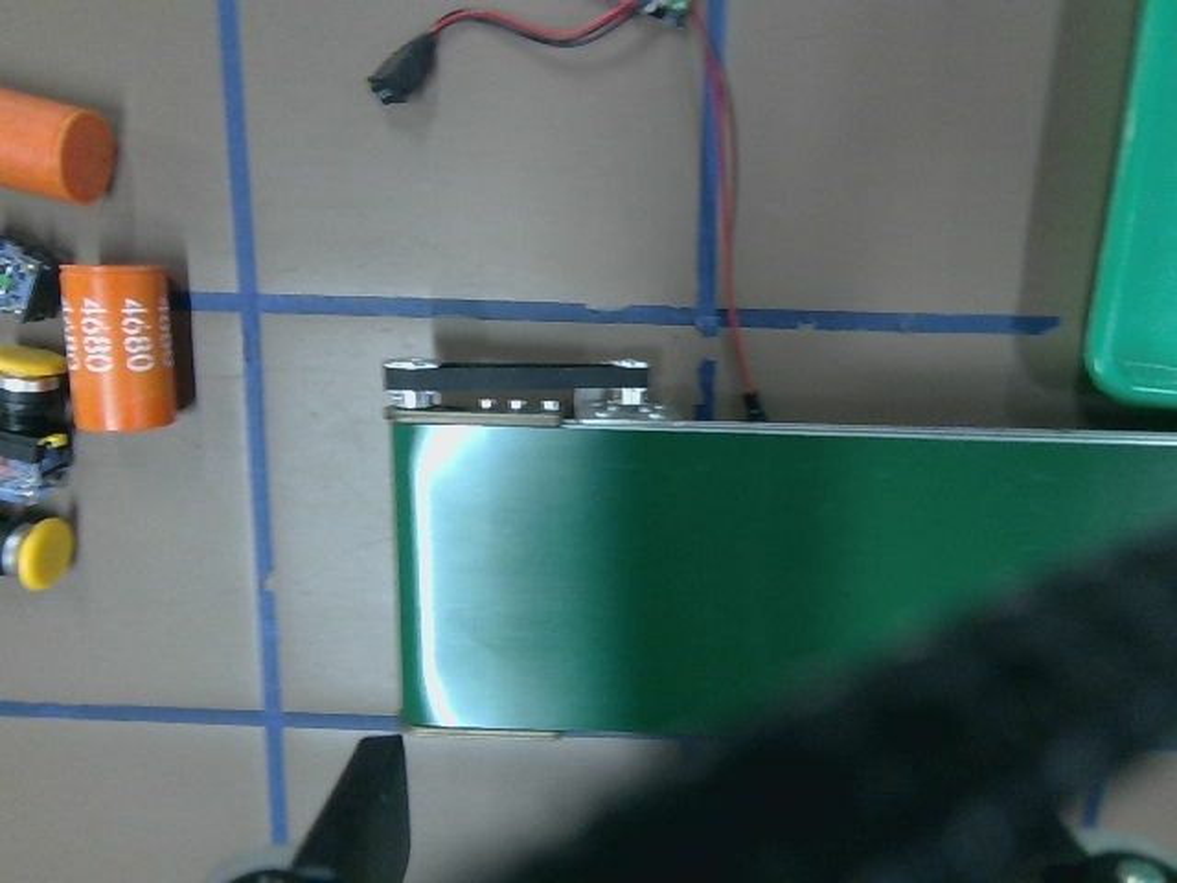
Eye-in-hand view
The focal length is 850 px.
Q: Which half of the photo should I crop off to keep the yellow-capped button at pixel (46, 547), right or left?
A: Right.
Q: Rejecting the object shown higher in the frame, which of the yellow-capped button at pixel (46, 547) or the orange cylinder at pixel (116, 311) would be chosen?
A: The yellow-capped button.
Q: A horizontal line sweeps up the photo from the bottom edge. Which of the yellow-capped button at pixel (46, 547) or the orange cylinder at pixel (116, 311) does it touch first?
A: The yellow-capped button.
